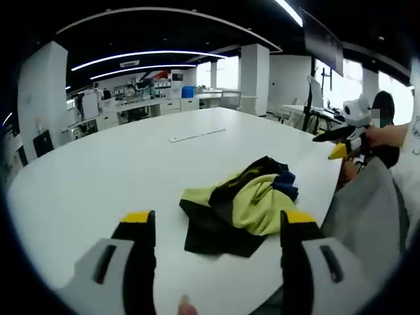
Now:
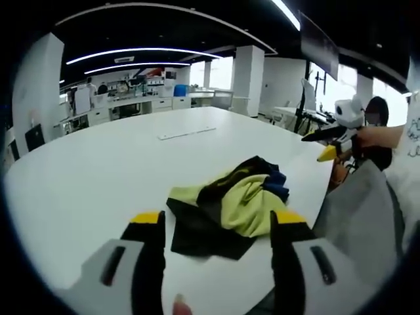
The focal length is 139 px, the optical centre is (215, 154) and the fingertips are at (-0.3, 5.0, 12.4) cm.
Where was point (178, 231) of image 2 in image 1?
[191, 231]
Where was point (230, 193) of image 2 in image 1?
[240, 194]
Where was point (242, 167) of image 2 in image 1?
[252, 168]
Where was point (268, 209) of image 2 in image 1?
[277, 208]
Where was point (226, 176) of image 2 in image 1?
[237, 177]
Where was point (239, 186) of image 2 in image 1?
[250, 186]
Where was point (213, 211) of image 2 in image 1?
[224, 211]
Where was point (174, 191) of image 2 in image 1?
[186, 193]
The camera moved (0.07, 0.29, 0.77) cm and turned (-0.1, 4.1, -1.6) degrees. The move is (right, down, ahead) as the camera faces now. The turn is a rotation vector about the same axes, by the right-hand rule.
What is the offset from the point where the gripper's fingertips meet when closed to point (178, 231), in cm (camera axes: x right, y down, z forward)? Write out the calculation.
In image 1: (191, 231)
Lens distortion: too large to triangulate
Depth ≈ 20.2 cm
Right of the camera ≈ -6.3 cm
Down from the camera ≈ 13.1 cm
From the fingertips = (right, down, depth) - fingertips = (-6.3, 13.1, 20.2) - (-0.3, 5.0, 12.4) = (-6.0, 8.1, 7.8) cm
If I closed now, would that point be between the fingertips? no
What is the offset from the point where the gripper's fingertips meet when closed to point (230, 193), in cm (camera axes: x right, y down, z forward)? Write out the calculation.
In image 1: (240, 194)
Lens distortion: small
Without the rotation = (240, 194) rotated by (0.1, -4.1, 1.6) degrees = (229, 194)
Parallax in x = 229 - 230 = -1 px, too small to triangulate
Depth ≈ 24.6 cm
Right of the camera ≈ 2.6 cm
Down from the camera ≈ 7.3 cm
From the fingertips = (right, down, depth) - fingertips = (2.6, 7.3, 24.6) - (-0.3, 5.0, 12.4) = (2.9, 2.3, 12.2) cm
If I closed now, would that point be between the fingertips? no
